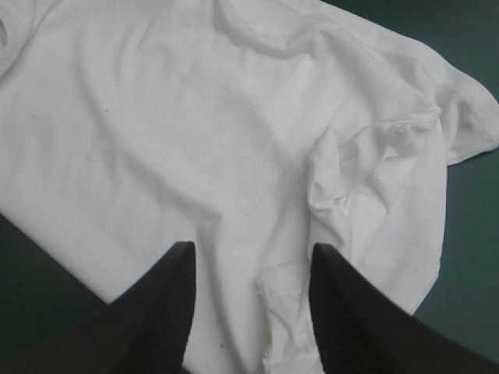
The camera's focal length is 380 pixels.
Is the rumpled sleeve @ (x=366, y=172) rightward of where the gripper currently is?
Yes.
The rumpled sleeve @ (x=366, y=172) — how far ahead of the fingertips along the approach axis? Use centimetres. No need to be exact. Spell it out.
Eighteen centimetres.
